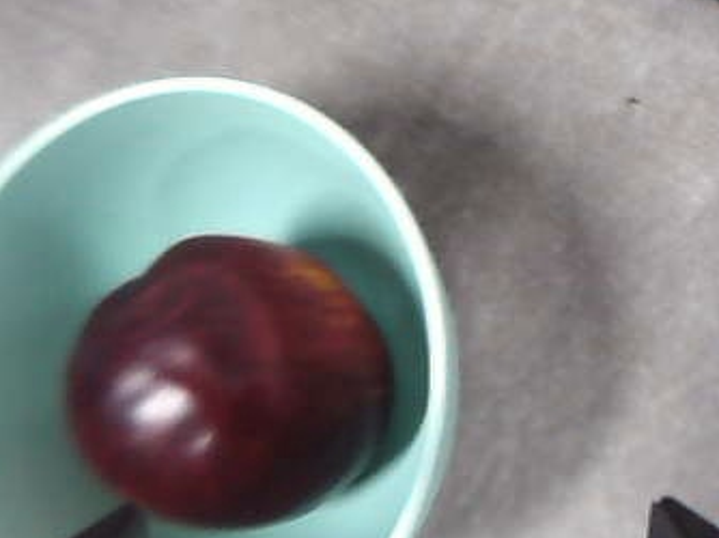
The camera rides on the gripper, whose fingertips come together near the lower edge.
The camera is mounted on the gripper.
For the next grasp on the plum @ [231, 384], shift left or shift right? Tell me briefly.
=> That's left.
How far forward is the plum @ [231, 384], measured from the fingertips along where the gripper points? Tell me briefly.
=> 2.0 in.
